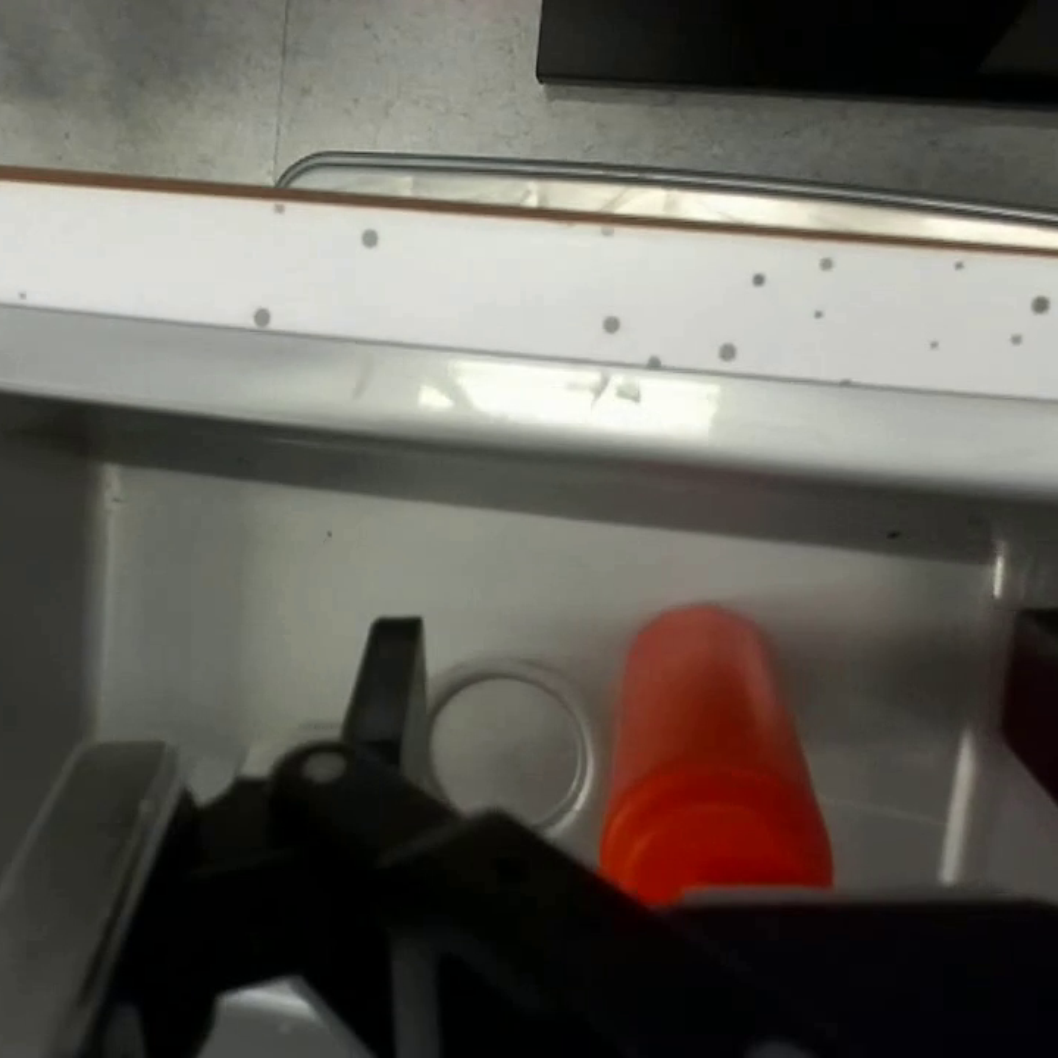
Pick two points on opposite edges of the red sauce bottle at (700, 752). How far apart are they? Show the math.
Physical span ~ 2.7 cm
Edge pixels: (611, 761), (800, 743)
Span in the image = sqrt((800 - 611)**2 + (761 - 743)**2) = 190 px
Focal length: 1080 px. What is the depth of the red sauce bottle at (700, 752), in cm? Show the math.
Depth = focal length * physical span / span in the image = 1080 * 2.7 / 190 = 15.3 cm
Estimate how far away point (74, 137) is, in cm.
75.7
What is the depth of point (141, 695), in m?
0.240
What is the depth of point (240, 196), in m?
0.169
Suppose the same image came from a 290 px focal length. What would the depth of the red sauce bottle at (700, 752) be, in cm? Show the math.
Depth = focal length * physical span / span in the image = 290 * 2.7 / 190 = 4.1 cm
